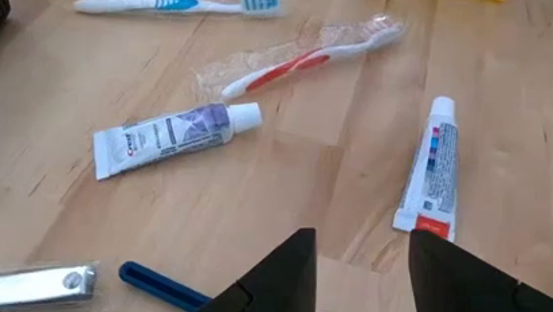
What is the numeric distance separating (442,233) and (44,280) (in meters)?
0.205

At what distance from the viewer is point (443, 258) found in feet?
0.266

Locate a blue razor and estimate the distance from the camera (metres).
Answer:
(169,287), 0.213 metres

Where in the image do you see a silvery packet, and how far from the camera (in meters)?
[2, 285], 0.209 meters

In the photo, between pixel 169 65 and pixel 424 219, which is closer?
pixel 424 219

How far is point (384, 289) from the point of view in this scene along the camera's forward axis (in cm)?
22.3

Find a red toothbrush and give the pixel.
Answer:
(310,58)

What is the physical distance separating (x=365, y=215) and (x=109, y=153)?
0.155 meters

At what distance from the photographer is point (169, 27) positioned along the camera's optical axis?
35.2 centimetres

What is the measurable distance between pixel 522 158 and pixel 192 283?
9.06 inches

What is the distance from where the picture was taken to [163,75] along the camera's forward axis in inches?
12.49

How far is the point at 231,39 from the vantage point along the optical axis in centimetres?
34.6

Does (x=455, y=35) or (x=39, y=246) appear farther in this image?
(x=455, y=35)

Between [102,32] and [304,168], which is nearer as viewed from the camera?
[304,168]

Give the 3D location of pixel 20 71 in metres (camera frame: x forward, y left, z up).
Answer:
(0.313, 0.170, 0.056)

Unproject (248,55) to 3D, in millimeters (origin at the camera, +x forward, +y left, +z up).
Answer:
(335, 19, 75)

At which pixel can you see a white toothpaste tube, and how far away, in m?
[430,179], 0.252 m

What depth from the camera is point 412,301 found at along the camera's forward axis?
8.61 inches

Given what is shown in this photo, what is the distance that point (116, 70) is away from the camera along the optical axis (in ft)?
1.043

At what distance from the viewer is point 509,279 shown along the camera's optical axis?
71 millimetres

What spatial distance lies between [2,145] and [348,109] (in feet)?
0.705
